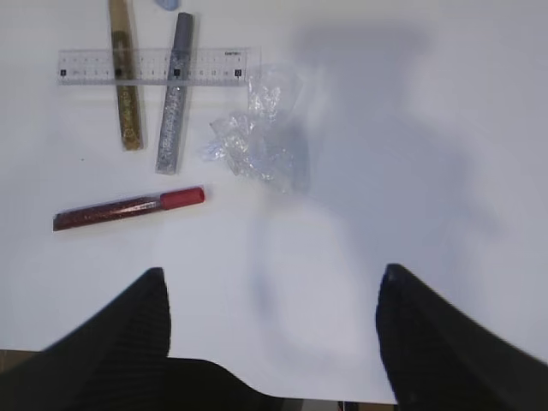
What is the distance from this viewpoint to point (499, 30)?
0.313 metres

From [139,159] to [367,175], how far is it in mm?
189

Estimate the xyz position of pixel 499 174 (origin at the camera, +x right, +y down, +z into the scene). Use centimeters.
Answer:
(16.2, -1.1, 30.8)

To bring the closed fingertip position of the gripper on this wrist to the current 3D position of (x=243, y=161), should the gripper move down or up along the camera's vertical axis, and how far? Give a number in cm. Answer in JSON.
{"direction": "up", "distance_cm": 4.8}

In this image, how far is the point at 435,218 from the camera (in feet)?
1.027

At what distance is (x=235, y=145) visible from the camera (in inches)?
13.31

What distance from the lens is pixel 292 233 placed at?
0.330m

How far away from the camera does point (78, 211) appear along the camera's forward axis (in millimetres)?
350

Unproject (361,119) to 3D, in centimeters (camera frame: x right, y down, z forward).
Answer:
(6.6, -5.4, 32.6)

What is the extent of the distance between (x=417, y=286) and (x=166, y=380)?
0.299 meters

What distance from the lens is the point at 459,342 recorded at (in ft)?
0.259

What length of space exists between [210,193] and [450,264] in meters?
0.192

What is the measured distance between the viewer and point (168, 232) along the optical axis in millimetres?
346

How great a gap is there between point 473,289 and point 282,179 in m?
0.162

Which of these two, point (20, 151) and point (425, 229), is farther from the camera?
point (20, 151)

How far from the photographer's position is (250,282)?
33.2cm

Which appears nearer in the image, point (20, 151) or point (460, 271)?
point (460, 271)

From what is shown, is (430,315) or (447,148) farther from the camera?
(447,148)

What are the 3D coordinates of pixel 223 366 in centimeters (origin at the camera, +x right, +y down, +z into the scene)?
(-4.1, 14.0, 33.3)

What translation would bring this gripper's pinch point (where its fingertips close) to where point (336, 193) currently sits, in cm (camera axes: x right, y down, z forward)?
(4.8, -2.2, 20.5)

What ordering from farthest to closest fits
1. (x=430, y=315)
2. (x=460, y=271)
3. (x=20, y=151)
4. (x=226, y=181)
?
(x=20, y=151)
(x=226, y=181)
(x=460, y=271)
(x=430, y=315)

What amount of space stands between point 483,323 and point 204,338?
20.9 cm

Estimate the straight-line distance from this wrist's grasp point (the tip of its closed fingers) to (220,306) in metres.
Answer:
0.228

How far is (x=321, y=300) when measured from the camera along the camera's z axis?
32.2cm

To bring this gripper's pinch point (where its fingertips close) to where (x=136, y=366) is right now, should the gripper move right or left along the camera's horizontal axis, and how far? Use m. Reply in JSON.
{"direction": "left", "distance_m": 0.030}

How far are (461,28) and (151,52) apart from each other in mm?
247

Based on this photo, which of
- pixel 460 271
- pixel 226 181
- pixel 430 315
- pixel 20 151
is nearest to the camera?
pixel 430 315
